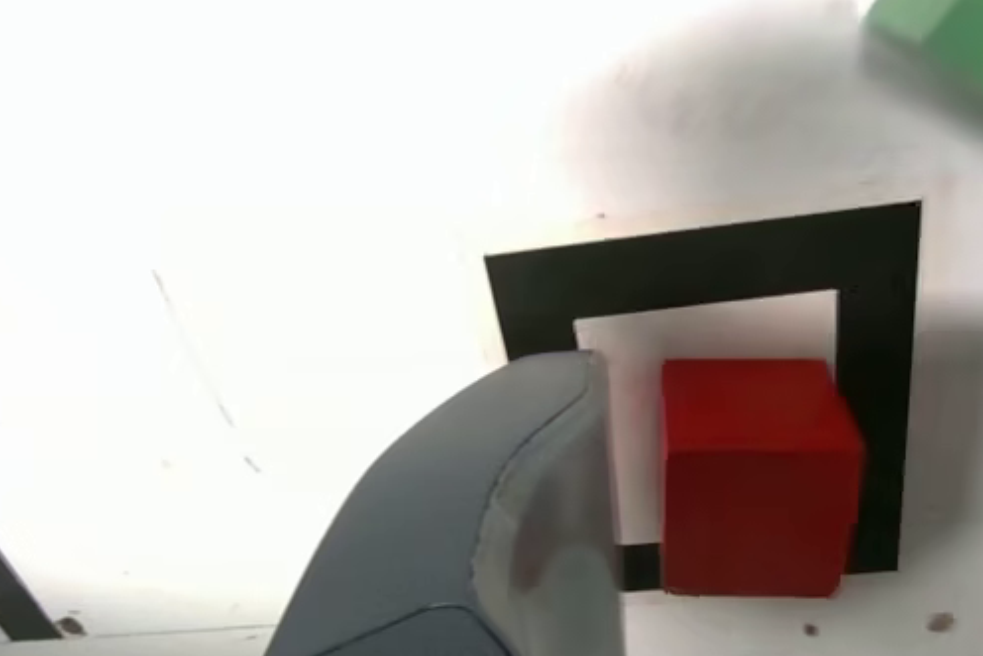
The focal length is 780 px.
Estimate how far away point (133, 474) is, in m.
0.215
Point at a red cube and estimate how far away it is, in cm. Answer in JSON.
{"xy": [760, 437], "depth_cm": 15.8}
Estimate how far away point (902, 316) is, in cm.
18.0
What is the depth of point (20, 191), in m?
0.174
